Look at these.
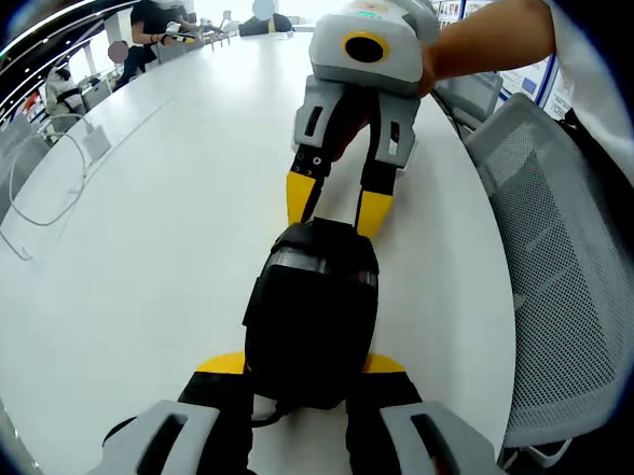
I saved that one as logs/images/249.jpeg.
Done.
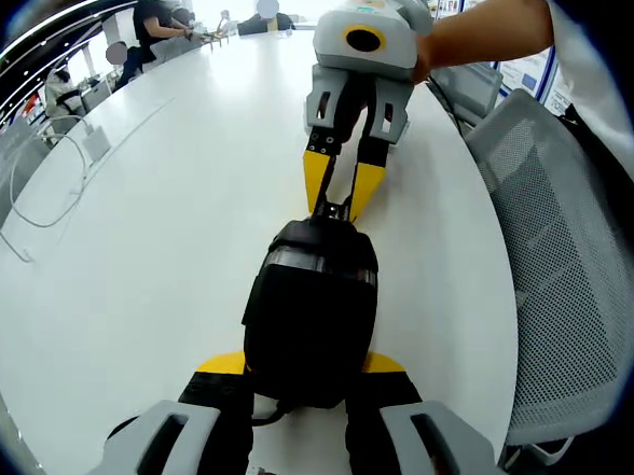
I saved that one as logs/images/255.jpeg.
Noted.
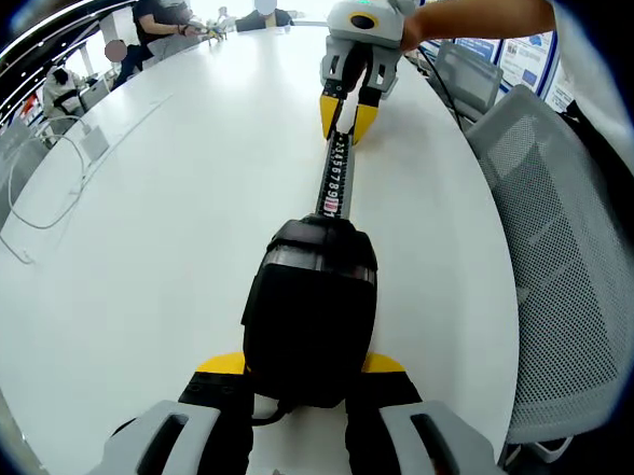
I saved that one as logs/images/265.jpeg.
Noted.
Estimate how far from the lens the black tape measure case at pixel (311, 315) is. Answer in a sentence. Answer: It's roughly 2.5 inches from the lens.
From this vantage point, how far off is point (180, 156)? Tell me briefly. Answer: Somewhere near 9.3 inches.
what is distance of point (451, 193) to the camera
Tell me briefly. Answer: Maybe 8.9 inches.
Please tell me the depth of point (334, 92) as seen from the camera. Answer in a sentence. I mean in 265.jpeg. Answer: Point (334, 92) sits about 8.5 inches away.
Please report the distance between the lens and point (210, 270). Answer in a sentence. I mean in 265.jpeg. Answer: It's 6.4 inches away.
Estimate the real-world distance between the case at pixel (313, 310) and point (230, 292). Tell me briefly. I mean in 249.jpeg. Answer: About 4.5 inches apart.
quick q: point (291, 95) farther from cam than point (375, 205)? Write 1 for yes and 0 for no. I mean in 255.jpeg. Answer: 1
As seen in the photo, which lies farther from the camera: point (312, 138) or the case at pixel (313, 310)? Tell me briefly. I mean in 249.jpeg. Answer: Point (312, 138), I'd say.
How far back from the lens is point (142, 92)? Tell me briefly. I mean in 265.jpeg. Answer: Depth: 16.6 inches.
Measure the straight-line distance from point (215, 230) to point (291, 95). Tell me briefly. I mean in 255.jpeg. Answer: Somewhere around 11.6 inches.
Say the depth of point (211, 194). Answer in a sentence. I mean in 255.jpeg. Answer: I'd estimate 8.2 inches.
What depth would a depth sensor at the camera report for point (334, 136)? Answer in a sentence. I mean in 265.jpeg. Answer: It's roughly 9.3 inches from the lens.
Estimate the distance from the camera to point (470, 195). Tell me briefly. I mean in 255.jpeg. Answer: 9.2 inches from the camera.
